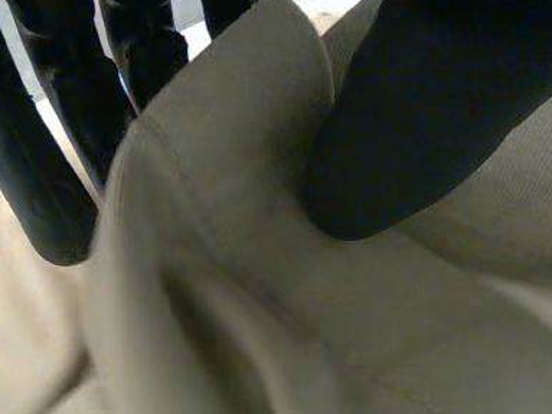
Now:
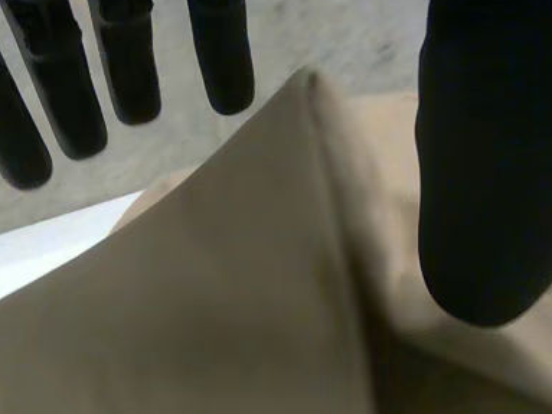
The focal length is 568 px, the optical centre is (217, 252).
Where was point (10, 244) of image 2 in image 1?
out of view
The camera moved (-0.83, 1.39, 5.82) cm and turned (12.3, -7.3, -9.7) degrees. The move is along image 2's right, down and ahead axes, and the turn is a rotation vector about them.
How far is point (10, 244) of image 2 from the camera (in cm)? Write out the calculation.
Same point in image 1: out of view, so can't triangulate
Estimated depth ≈ 61.9 cm
